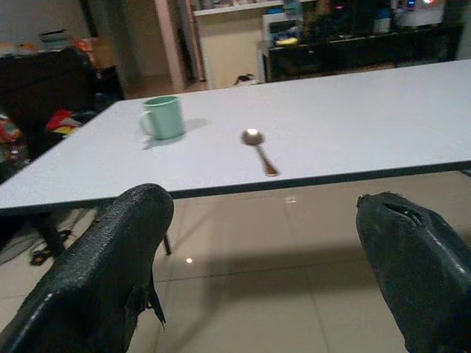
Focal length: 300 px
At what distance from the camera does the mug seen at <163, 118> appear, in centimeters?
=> 58.1cm.
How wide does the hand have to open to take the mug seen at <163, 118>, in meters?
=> 0.081m.
